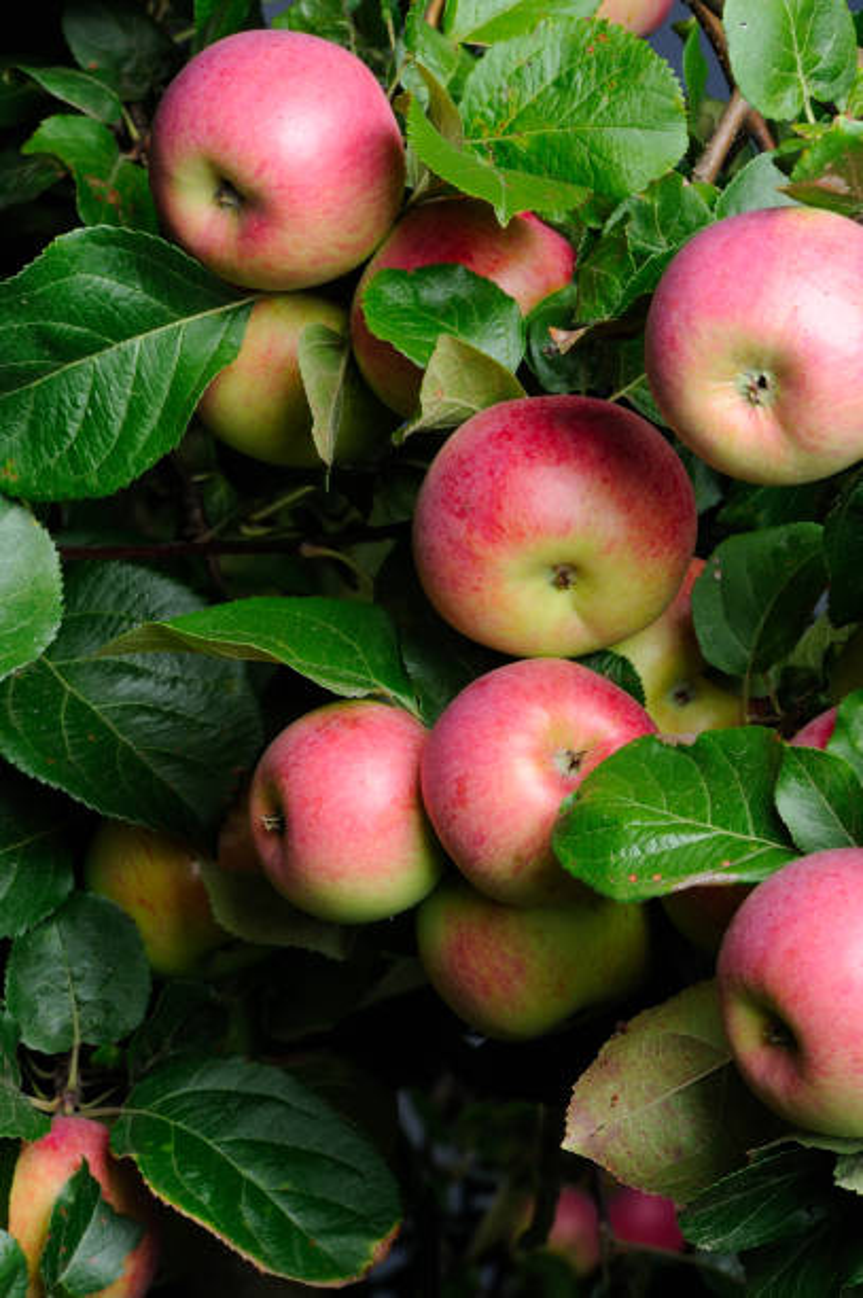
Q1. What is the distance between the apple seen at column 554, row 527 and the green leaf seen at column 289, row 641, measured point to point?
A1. 2.9 inches

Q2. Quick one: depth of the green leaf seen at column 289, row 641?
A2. 24.9 inches

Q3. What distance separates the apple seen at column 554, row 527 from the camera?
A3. 24.7 inches

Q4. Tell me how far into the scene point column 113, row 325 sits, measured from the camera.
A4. 27.5 inches

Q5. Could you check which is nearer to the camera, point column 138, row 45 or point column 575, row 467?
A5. point column 575, row 467

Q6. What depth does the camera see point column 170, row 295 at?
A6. 27.5 inches

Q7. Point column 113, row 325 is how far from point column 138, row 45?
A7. 4.9 inches

